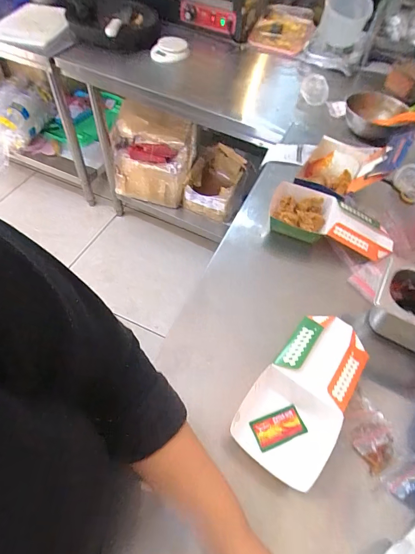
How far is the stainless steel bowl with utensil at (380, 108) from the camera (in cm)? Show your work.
Edge pixels: (345, 109), (408, 109)
Actual span ≈ 18.5 cm
Span in pixels = 408 - 345 = 63 px
Focal length ≈ 340 px
Depth = focal length · actual span / span in pixels = 340 · 18.5 / 63 = 99.8 cm
